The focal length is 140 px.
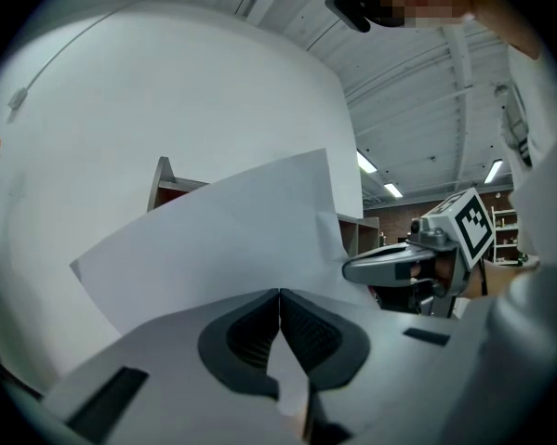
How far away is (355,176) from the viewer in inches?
32.86

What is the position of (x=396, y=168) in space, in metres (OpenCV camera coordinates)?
(2.800, -1.280, 2.618)

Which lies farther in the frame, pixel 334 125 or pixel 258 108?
pixel 334 125

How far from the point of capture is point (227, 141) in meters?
0.422

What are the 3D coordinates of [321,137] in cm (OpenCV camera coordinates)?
(23.2, -46.2, 67.7)

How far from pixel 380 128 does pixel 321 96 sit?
1.729 m

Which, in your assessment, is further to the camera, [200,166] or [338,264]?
[200,166]

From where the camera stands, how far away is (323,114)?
2.345ft

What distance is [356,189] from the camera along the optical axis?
82.6 cm

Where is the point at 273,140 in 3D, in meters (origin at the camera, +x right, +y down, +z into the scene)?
(-0.019, -0.331, 0.518)

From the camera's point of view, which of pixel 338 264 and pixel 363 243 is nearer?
pixel 338 264

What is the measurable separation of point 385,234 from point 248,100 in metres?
5.802

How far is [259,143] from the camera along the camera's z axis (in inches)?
19.14

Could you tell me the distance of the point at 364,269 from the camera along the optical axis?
141 millimetres

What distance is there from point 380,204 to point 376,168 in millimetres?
3297

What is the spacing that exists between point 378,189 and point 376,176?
3.188ft

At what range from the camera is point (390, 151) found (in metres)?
2.142

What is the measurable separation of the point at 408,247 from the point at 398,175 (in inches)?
165.34

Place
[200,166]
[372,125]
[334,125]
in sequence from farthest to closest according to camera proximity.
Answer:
[372,125], [334,125], [200,166]

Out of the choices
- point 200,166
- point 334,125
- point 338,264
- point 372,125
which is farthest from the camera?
point 372,125

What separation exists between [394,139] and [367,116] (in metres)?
0.795

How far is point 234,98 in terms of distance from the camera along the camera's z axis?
435mm

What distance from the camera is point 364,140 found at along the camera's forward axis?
2.037 meters
